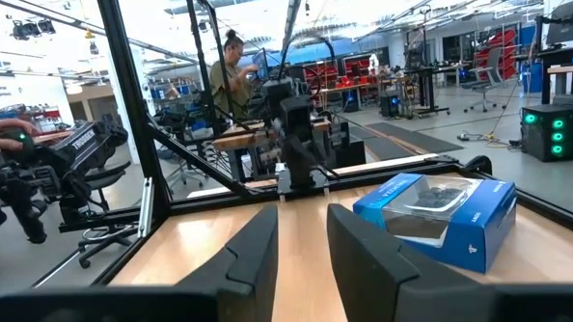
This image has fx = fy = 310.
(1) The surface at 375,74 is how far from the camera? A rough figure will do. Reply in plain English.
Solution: Maybe 217 inches.
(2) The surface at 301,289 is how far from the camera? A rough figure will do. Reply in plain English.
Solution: Maybe 16 inches.
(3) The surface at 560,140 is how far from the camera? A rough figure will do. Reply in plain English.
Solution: Maybe 113 inches.
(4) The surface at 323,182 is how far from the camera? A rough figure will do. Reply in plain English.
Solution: Maybe 30 inches.
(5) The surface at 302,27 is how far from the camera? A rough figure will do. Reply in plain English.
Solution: Maybe 205 inches.
